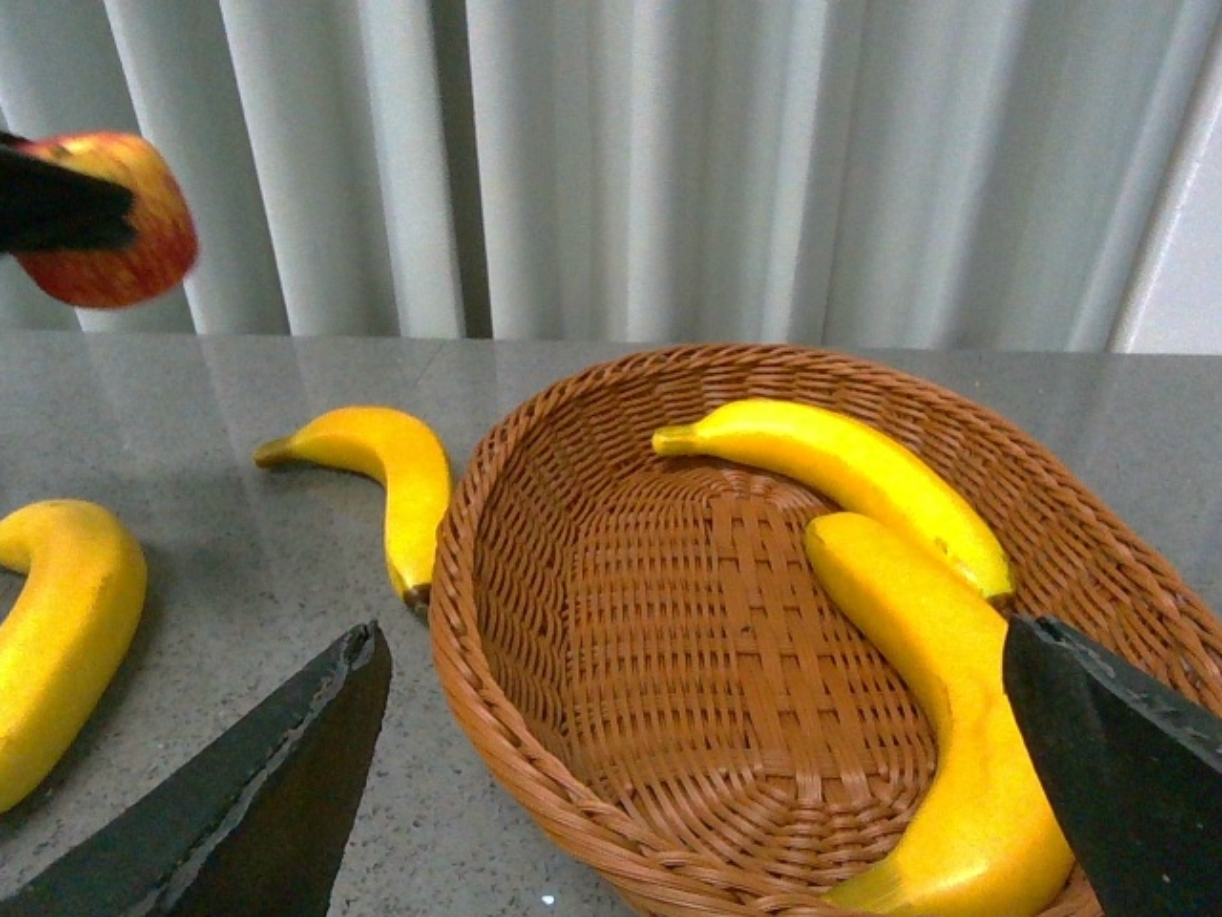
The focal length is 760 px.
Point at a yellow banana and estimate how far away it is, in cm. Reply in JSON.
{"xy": [825, 449], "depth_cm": 38.5}
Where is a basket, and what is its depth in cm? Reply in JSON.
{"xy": [652, 669], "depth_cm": 29.6}
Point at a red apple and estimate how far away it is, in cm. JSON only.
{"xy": [100, 277], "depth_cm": 27.1}
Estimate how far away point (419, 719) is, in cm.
28.8
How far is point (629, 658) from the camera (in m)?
0.301
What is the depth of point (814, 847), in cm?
23.1
